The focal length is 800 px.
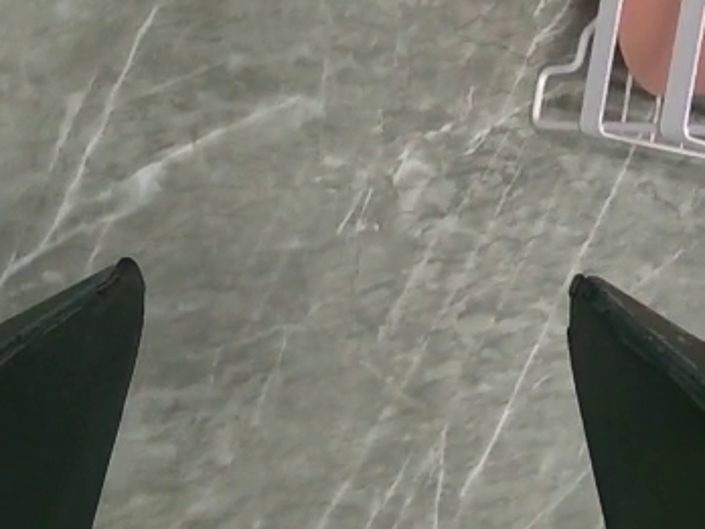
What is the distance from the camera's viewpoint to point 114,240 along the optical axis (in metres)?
0.347

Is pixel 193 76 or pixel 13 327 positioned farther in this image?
pixel 193 76

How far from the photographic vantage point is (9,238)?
0.326 meters

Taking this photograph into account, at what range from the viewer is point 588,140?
474 millimetres

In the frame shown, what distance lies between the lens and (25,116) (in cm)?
31.9

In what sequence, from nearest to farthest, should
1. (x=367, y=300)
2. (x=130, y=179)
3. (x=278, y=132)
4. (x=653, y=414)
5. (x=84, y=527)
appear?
(x=653, y=414) < (x=84, y=527) < (x=130, y=179) < (x=278, y=132) < (x=367, y=300)

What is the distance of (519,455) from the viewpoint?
49.2 centimetres

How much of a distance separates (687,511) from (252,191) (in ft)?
0.983

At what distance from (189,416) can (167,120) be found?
0.138m

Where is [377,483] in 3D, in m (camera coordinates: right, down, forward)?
(0.014, 0.118, 0.443)

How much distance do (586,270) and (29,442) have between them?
42.9 cm

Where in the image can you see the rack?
(610, 98)

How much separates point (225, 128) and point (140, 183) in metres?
0.045

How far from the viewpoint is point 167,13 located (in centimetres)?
33.8

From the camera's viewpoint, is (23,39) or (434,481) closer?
(23,39)

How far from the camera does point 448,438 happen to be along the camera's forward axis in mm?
462

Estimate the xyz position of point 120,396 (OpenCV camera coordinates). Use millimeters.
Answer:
(-40, 22, 140)

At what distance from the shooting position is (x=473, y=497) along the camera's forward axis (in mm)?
480
